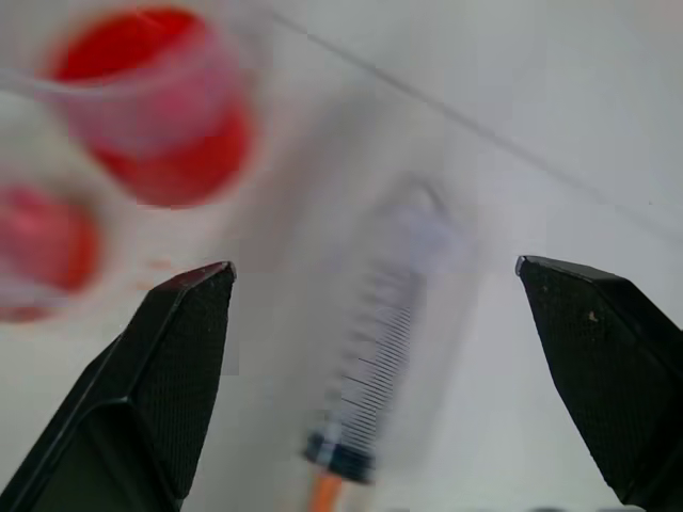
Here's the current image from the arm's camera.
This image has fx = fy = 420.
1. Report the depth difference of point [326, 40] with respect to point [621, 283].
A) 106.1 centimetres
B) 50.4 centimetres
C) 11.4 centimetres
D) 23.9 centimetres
D
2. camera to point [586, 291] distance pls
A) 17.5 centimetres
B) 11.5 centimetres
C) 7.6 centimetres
C
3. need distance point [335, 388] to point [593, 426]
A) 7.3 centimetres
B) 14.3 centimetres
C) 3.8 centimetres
B
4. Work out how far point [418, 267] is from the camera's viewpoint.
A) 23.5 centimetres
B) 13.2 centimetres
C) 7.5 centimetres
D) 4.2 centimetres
A
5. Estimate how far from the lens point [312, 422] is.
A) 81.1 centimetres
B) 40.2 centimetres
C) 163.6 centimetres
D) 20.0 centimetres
D
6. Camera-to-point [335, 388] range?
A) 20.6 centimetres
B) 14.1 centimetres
A
